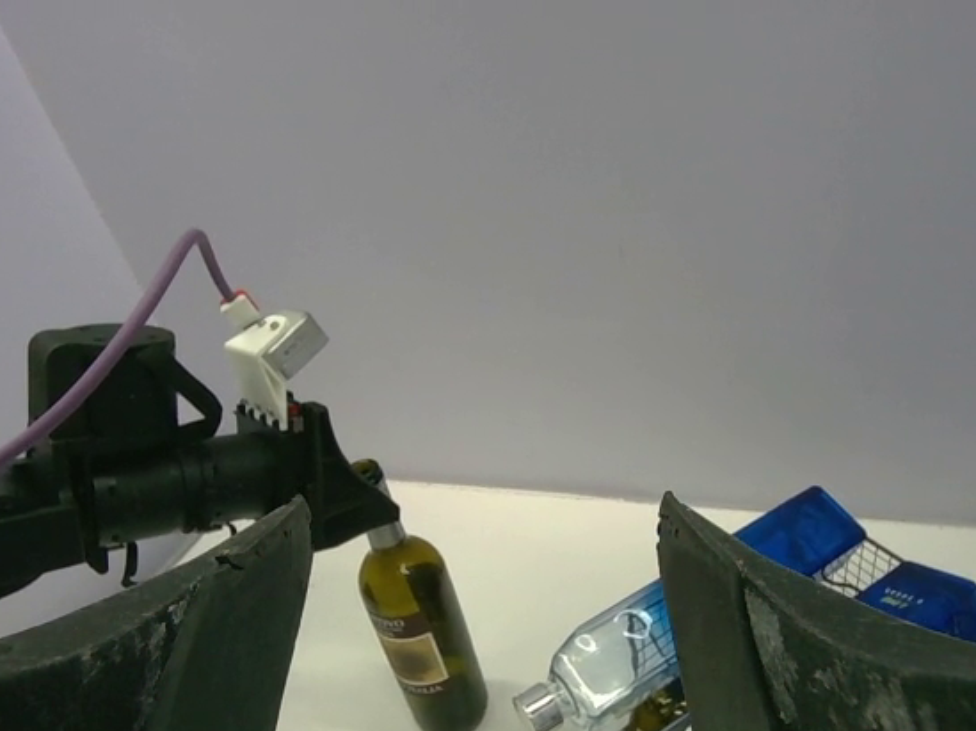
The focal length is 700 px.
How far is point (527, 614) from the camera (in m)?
0.754
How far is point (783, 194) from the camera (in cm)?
62.0
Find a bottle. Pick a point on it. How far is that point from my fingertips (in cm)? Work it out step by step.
Where the fingertips would meet: at (483, 523), depth ≈ 14.9 cm
Bottle: at (406, 582), depth ≈ 54.9 cm
Ahead = object depth - fingertip depth = 54.9 - 14.9 = 40.0 cm
Right of the fingertips ≈ -7.7 cm
Down from the fingertips ≈ 10.0 cm
Total distance = √(ahead² + right² + down²) = √(40.0² + (-7.7)² + 10.0²) = 41.9 cm
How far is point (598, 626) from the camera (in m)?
0.509
